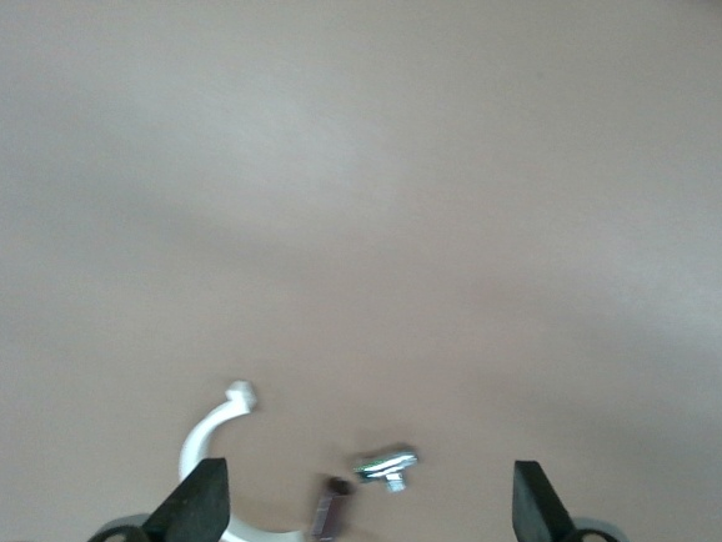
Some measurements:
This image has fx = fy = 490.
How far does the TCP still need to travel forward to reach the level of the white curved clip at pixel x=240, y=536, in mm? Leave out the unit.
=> 325
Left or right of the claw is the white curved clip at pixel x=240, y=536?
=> left
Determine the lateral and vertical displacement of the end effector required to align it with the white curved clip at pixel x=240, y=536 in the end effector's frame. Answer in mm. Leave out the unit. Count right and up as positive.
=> (-160, -211)
